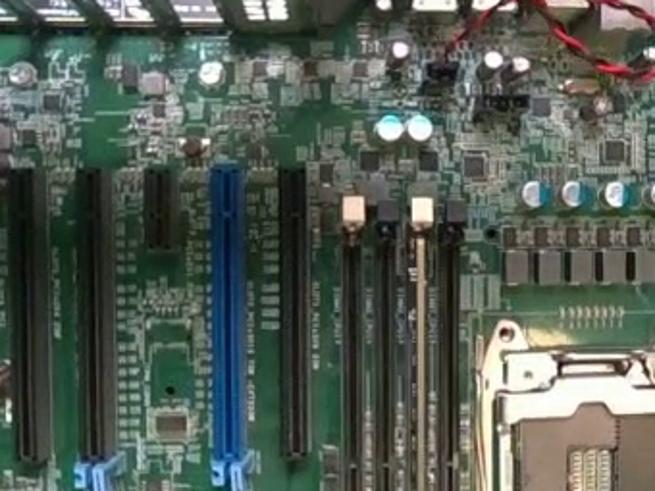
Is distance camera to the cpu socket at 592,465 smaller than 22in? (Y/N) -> Y.
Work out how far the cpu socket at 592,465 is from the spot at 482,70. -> Approx. 5.2in.
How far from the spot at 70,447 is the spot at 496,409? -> Approx. 5.3in.
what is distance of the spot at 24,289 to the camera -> Approx. 9.3in.
